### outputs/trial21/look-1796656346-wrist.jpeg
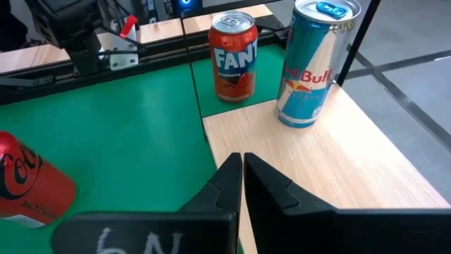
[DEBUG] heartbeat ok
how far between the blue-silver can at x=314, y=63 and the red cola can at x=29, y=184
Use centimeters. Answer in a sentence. Taking depth into account, the blue-silver can at x=314, y=63 and the red cola can at x=29, y=184 are 29.0 cm apart.
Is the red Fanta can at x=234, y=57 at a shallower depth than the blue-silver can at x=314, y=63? no
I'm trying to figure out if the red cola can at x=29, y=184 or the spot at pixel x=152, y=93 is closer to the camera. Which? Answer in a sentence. Of the red cola can at x=29, y=184 and the spot at pixel x=152, y=93, the camera is closer to the red cola can at x=29, y=184.
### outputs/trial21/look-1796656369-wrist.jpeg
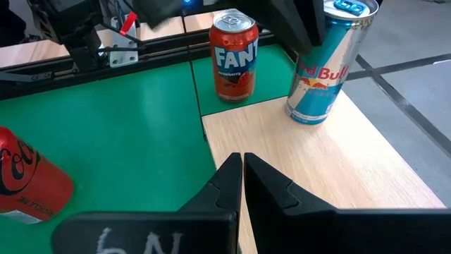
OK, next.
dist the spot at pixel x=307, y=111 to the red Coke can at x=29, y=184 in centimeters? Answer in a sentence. In the real scene, the spot at pixel x=307, y=111 and the red Coke can at x=29, y=184 are separated by 29.5 cm, point to point.
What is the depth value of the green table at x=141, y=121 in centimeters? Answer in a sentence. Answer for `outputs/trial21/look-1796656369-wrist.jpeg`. The camera is separated from the green table at x=141, y=121 by 35.4 cm.
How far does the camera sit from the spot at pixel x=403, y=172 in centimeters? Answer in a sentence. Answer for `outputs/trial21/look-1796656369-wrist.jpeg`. The camera is separated from the spot at pixel x=403, y=172 by 23.5 cm.
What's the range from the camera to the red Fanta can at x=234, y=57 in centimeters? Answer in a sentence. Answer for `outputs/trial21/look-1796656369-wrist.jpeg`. The red Fanta can at x=234, y=57 sits 30.0 cm from the camera.
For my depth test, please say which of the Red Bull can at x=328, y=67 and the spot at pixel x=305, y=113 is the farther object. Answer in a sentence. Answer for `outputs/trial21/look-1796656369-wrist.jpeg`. Of the Red Bull can at x=328, y=67 and the spot at pixel x=305, y=113, the one farther from the camera is the spot at pixel x=305, y=113.
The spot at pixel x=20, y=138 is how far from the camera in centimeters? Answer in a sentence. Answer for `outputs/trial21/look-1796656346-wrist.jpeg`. As far as I can tell, the spot at pixel x=20, y=138 is 35.0 cm from the camera.
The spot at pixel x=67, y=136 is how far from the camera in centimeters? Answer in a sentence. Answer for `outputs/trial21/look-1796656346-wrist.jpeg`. The distance from the camera to the spot at pixel x=67, y=136 is 34.8 cm.
